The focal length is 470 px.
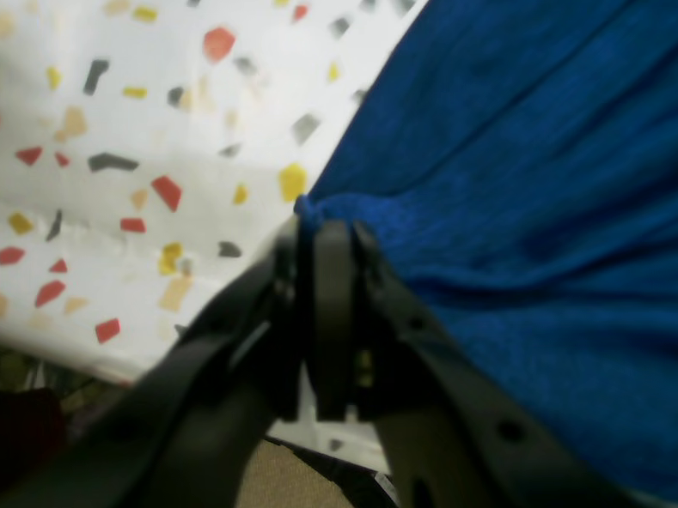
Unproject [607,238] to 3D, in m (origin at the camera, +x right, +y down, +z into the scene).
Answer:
(0.086, -0.005, 0.153)

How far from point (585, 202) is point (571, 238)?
14 mm

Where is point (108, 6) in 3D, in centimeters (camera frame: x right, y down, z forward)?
(-9.1, -9.8, 18.5)

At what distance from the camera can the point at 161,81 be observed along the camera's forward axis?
0.603 ft

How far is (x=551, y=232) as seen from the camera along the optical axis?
15.7 centimetres

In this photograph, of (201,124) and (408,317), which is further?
(201,124)

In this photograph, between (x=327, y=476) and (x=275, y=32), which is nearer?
(x=275, y=32)

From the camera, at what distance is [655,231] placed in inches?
6.12

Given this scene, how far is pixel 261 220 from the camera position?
180mm

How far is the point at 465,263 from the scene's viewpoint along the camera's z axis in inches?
6.06

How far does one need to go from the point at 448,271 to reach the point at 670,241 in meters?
0.073

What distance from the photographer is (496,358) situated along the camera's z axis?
5.81 inches

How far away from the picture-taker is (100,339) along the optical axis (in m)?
0.160

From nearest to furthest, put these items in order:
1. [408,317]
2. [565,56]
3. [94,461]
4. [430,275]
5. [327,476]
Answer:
1. [94,461]
2. [408,317]
3. [430,275]
4. [565,56]
5. [327,476]

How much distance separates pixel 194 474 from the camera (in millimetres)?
66

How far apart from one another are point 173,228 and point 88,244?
0.034 metres

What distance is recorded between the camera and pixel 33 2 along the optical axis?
0.183m

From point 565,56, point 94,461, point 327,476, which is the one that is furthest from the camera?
point 327,476

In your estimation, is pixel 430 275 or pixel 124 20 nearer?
pixel 430 275

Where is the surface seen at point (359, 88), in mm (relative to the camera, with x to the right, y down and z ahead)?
(8, -62, 180)

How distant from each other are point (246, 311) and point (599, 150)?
14.5 centimetres

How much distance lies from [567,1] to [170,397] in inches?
7.49
